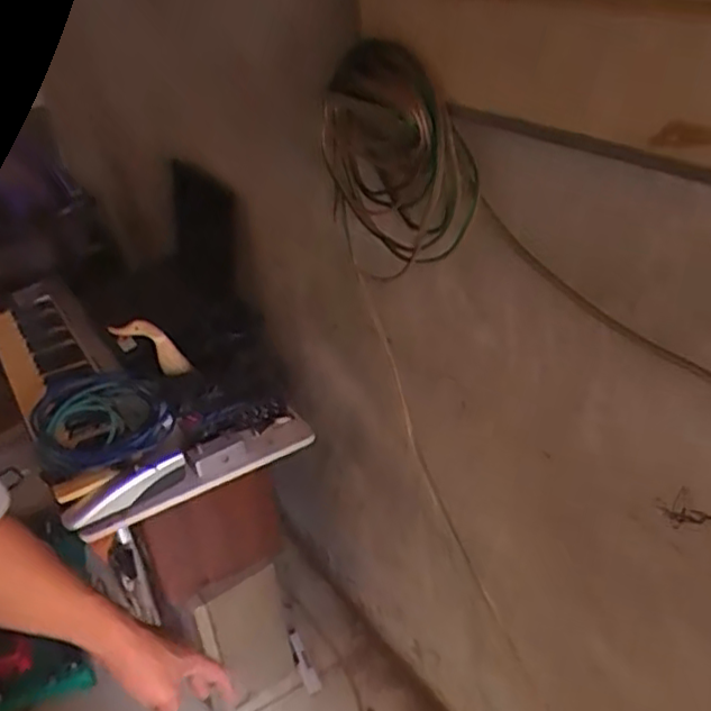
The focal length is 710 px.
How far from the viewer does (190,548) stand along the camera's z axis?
1.254m

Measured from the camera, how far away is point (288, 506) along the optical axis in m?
1.662

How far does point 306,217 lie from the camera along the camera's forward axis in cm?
106.7

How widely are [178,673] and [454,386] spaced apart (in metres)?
0.447

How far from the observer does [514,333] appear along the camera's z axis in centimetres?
76.3

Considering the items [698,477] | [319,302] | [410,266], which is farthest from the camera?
[319,302]

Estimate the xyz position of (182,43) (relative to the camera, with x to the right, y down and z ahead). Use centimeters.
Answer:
(-32.4, -58.6, 133.2)

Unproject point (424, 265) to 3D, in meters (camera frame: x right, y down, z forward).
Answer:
(0.078, -0.102, 0.810)

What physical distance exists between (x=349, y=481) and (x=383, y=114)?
2.602 ft

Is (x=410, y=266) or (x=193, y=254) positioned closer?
(x=410, y=266)

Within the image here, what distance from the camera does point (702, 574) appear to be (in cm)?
66.9

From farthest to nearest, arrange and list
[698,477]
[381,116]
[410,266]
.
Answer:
[410,266], [381,116], [698,477]

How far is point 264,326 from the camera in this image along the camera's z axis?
4.565 ft

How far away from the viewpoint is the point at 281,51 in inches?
40.90

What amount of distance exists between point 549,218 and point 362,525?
838 mm

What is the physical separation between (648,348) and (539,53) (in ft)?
0.844

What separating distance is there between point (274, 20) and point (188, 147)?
1.430 ft

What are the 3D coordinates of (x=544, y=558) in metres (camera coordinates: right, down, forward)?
(0.235, 0.253, 0.885)

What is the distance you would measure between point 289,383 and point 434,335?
1.917 feet

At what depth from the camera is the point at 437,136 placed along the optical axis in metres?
0.688

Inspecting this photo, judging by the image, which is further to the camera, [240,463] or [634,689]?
[240,463]

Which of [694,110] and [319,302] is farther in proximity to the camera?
[319,302]

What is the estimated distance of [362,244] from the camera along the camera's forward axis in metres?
0.853
